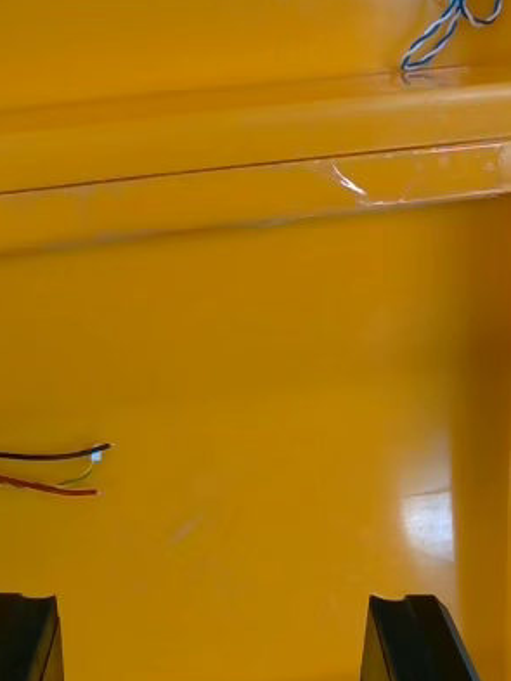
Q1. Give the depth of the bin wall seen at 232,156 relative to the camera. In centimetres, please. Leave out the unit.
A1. 17.8

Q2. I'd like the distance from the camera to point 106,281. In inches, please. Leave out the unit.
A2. 9.9

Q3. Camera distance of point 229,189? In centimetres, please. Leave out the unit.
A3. 18.1

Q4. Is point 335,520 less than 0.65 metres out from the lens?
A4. yes

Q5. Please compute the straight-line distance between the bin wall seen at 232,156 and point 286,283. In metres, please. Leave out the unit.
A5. 0.088

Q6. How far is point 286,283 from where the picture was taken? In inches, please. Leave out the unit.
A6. 10.3

